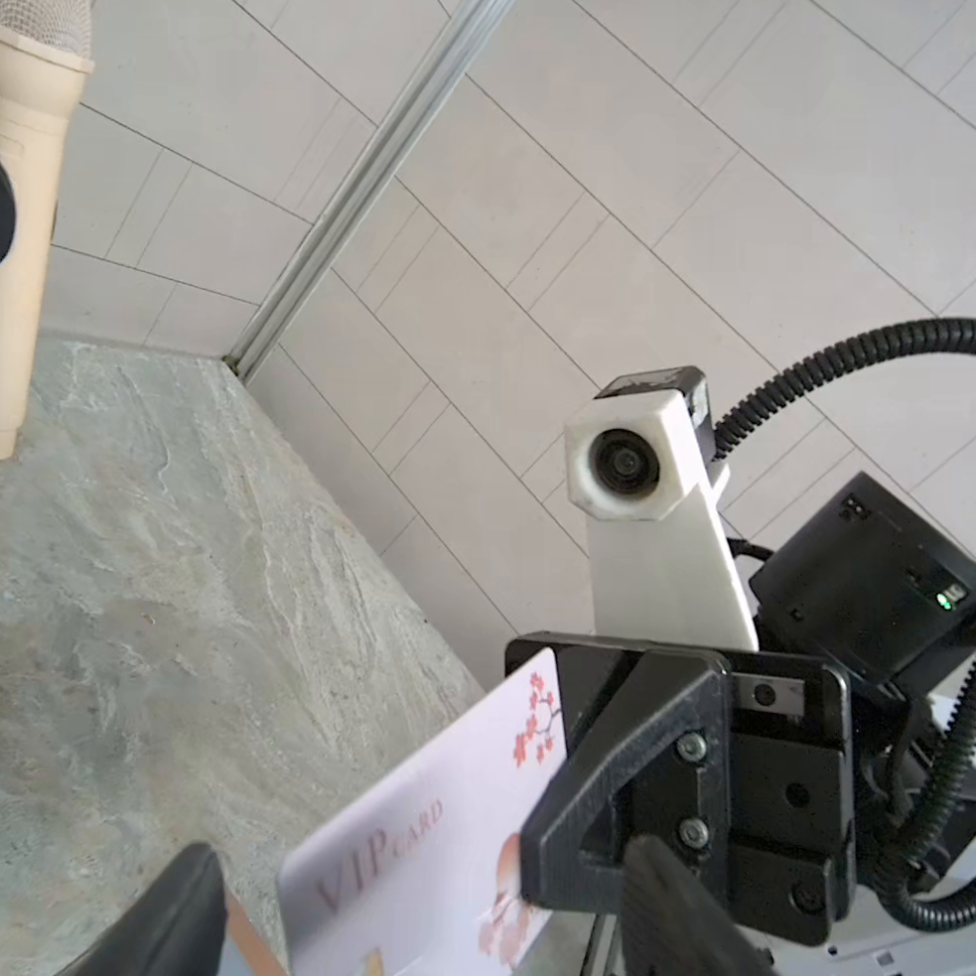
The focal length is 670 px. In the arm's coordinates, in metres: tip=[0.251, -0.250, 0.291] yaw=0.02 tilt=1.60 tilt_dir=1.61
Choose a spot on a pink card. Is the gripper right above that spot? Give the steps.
Pink card: at (429, 850)
Where the gripper would land: (344, 937)
Error right in the picture: about 0.012 m
Error up in the picture: about 0.017 m
Picture right, in the arm's axes = (cos(yaw), sin(yaw)) = (cos(0.02), sin(0.02)) = (1.000, 0.020)
Picture up, in the arm's axes = (-sin(yaw), cos(yaw)) = (-0.020, 1.000)
Move = error right * picture right + error up * picture up = 0.012 * (1.000, 0.020) + 0.017 * (-0.020, 1.000) = (0.012, 0.017) m
New position = tip + move = (0.251, -0.250) + (0.012, 0.017) = (0.263, -0.233) m
Length of the move = sqrt(0.012^2 + 0.017^2) = 0.021 m
Lined up (within 0.02 m)? 0.021 >= 0.02, so no
